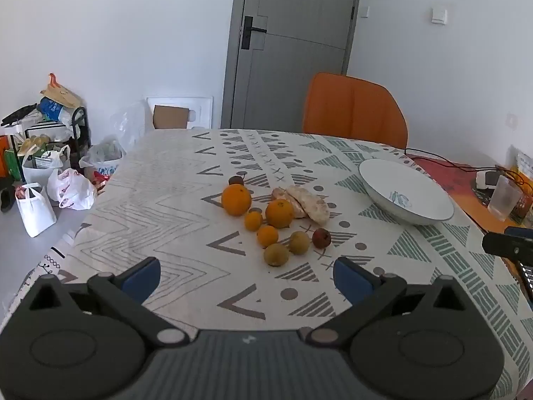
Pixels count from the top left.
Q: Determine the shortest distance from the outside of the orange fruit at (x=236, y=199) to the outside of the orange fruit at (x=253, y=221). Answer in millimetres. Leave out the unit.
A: 15
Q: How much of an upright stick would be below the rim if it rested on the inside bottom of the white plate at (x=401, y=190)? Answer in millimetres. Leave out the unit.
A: 34
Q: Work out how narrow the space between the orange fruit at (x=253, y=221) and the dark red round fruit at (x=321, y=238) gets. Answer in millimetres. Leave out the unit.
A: 67
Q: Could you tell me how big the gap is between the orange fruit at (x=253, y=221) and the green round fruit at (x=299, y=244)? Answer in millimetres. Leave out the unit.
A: 44
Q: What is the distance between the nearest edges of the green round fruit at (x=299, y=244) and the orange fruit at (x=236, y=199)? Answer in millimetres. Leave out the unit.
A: 73
